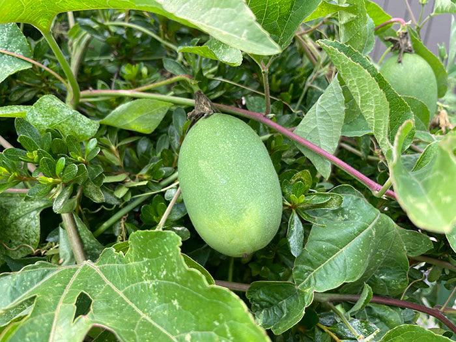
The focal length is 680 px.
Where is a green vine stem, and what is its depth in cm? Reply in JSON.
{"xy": [250, 116], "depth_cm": 36.7}
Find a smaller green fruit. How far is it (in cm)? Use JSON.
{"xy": [412, 78], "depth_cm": 42.4}
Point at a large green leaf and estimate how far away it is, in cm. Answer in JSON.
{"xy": [333, 260], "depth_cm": 32.8}
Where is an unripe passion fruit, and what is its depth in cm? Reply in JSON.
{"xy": [230, 185], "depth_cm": 31.4}
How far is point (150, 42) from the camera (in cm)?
44.7
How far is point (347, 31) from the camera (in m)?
0.364
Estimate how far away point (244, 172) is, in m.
0.318
